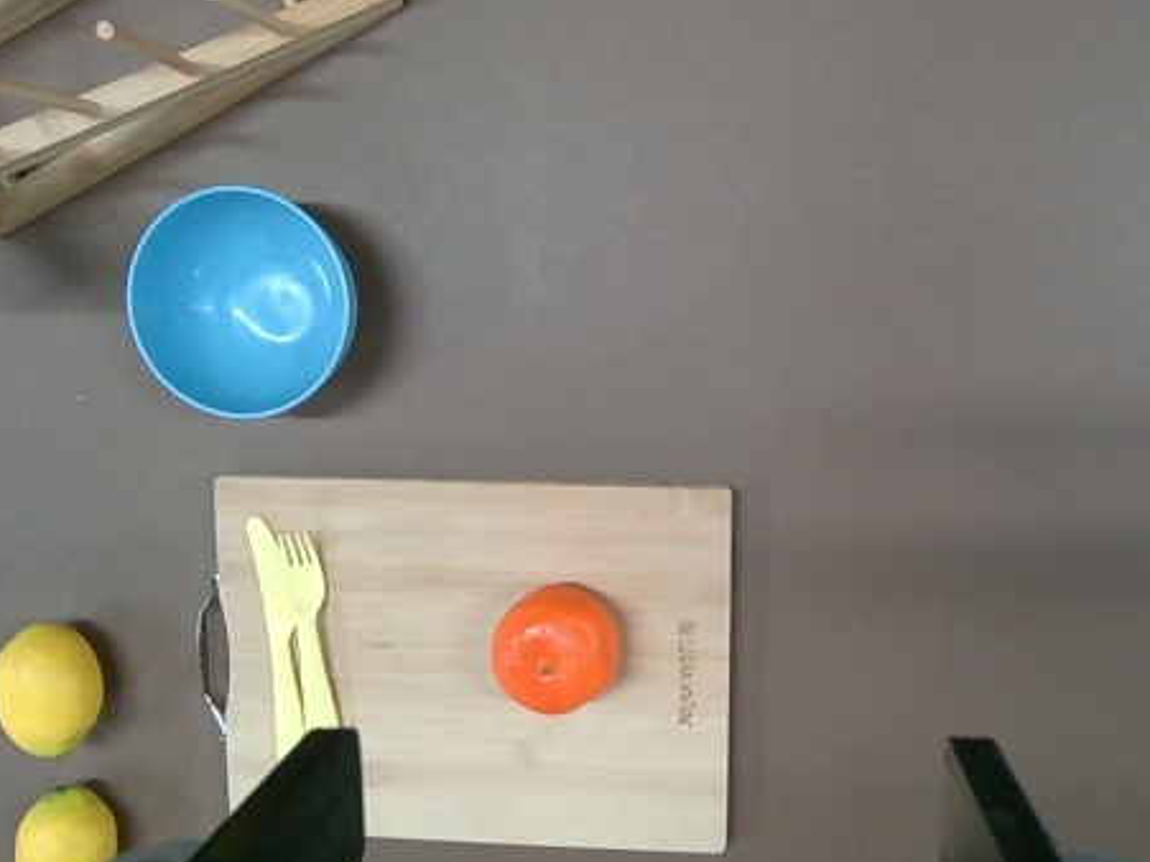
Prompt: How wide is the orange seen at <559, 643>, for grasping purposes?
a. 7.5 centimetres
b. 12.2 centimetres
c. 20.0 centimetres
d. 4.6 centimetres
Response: a.

